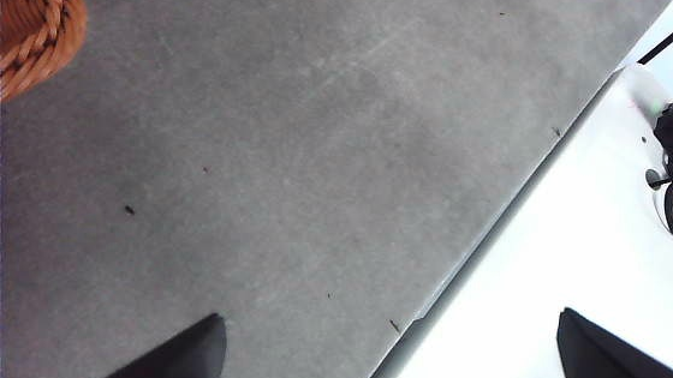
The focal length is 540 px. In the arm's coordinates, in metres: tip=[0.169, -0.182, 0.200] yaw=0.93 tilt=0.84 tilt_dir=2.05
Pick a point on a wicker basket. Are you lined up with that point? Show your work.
Wicker basket: pixel (41, 1)
Going straight down, the gripper lands at: (238, 375)
Offset right in the picture ≈ -0.106 m
Offset up in the picture ≈ 0.138 m
Picture right, in the arm's axes = (cos(yaw), sin(yaw)) = (cos(0.93), sin(0.93)) = (0.598, 0.802)
Picture up, in the arm's axes = (-sin(yaw), cos(yaw)) = (-0.802, 0.598)
Move = offset right * picture right + offset up * picture up = -0.106 * (0.598, 0.802) + 0.138 * (-0.802, 0.598) = (-0.174, -0.002) m
Goal = tip + move = (0.169, -0.182) + (-0.174, -0.002) = (-0.005, -0.184) m
Distance to move = sqrt((-0.174)^2 + (-0.002)^2) = 0.174 m
Lined up (within 0.02 m)? 0.174 >= 0.02, so no
